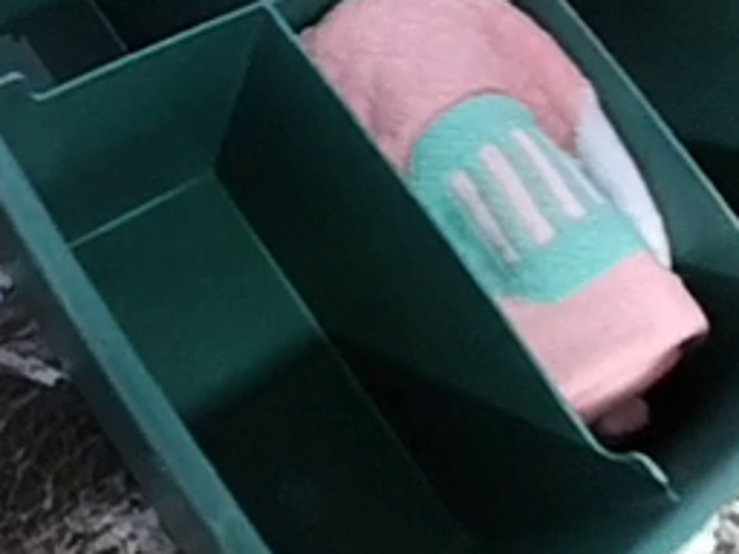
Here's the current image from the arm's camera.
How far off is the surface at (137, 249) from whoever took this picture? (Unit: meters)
It's 0.223 m away.
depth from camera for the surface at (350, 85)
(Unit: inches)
It's about 7.5 in away.
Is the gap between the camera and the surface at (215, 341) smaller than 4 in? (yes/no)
no
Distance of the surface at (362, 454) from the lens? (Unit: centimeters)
That's 21.9 cm.
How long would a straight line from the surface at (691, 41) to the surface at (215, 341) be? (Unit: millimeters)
They're about 146 mm apart.
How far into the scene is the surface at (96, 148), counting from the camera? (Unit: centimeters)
The surface at (96, 148) sits about 18.7 cm away.
